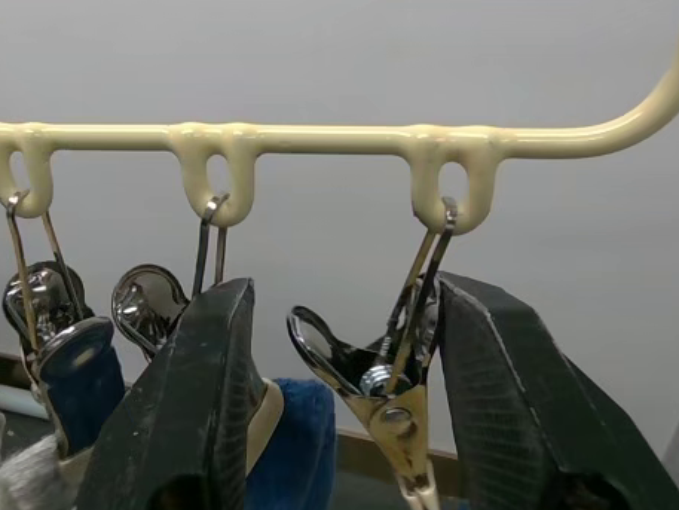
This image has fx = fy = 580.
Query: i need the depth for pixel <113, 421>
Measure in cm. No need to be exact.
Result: In this image, the depth of pixel <113, 421> is roughly 7 centimetres.
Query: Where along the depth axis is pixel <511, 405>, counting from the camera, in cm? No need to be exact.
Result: Pixel <511, 405> has a depth from the camera of 7 centimetres.
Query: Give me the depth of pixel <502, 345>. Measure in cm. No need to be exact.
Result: The z-distance from the camera to pixel <502, 345> is 8 centimetres.
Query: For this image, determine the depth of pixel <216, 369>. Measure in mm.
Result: Pixel <216, 369> has a depth from the camera of 72 millimetres.
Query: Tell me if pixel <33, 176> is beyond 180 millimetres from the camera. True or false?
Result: False.
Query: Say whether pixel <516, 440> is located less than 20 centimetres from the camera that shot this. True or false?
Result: True.
